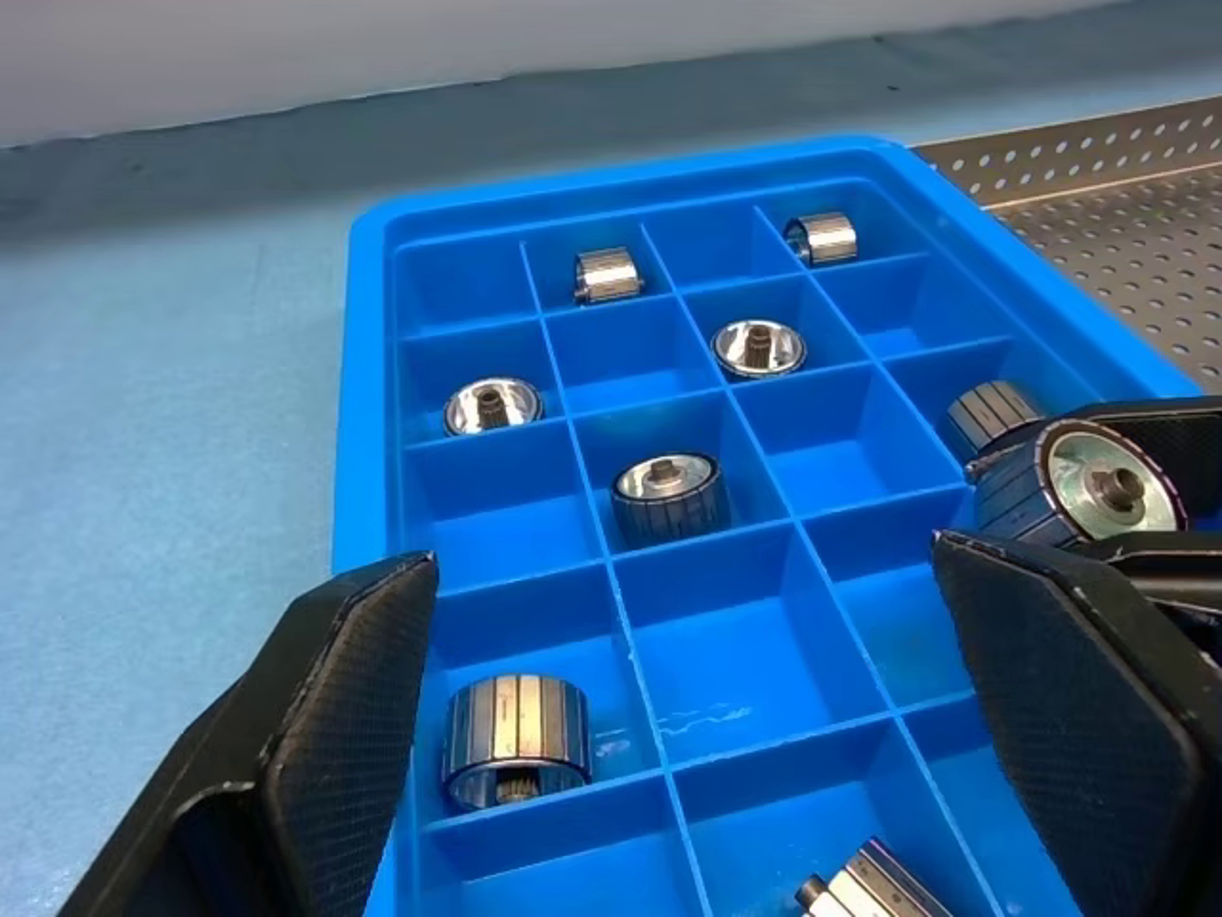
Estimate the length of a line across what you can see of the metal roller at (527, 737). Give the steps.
Physical size ≈ 3.6 cm
Opposite edges: (445, 746), (589, 732)
Apparent size = sqrt((589 - 445)^2 + (746 - 732)^2) = 145 px
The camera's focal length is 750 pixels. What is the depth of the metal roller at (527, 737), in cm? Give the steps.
Depth = focal length * physical size / apparent size = 750 * 3.6 / 145 = 18.6 cm
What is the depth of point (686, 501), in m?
0.237
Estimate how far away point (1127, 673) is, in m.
0.066
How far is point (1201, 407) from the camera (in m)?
0.183
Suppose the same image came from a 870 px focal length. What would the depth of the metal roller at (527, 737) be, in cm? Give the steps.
Depth = focal length * physical size / apparent size = 870 * 3.6 / 145 = 21.6 cm
